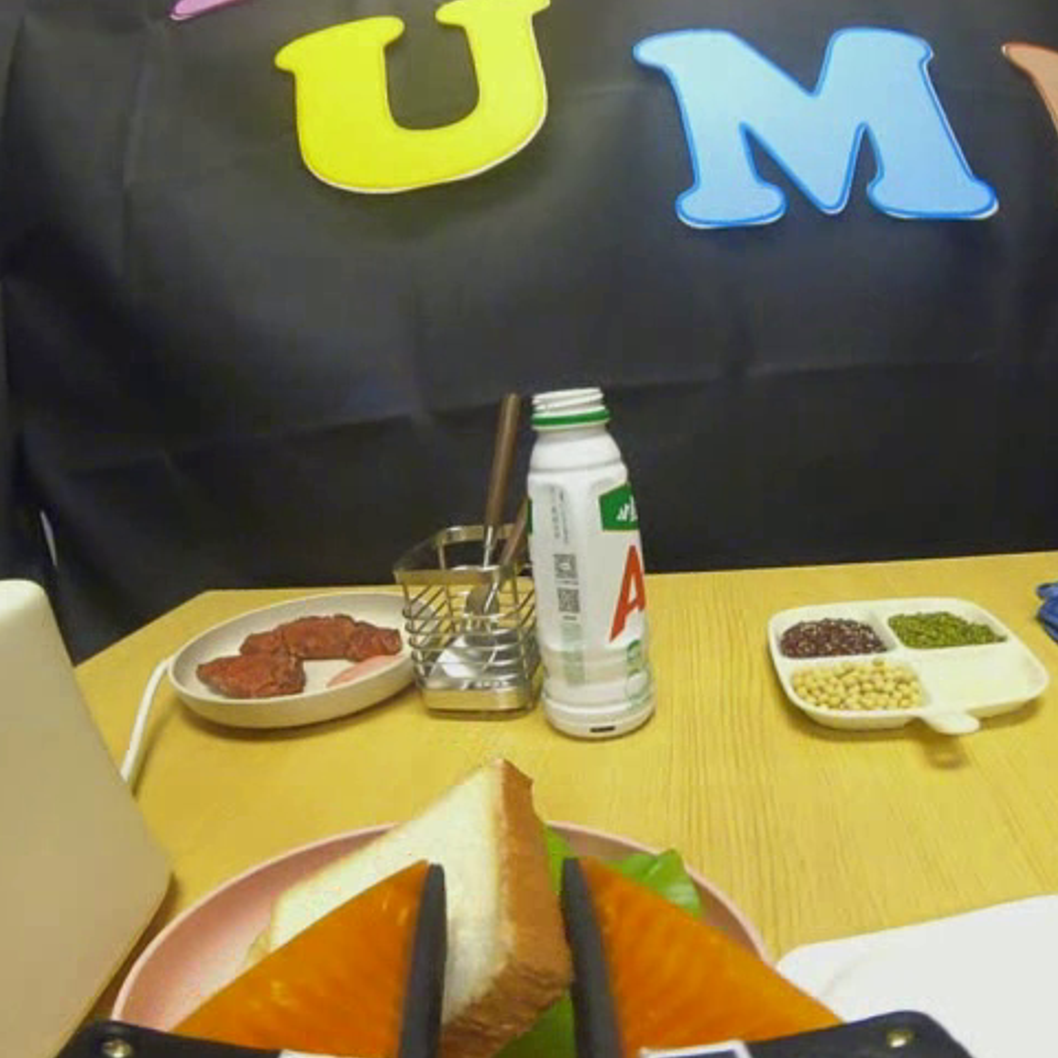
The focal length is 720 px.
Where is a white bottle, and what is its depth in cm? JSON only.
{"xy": [586, 568], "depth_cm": 35.5}
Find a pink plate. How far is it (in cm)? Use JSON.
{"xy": [201, 971], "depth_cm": 19.4}
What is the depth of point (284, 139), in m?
0.633
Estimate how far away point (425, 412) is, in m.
0.702
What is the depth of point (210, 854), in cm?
30.9
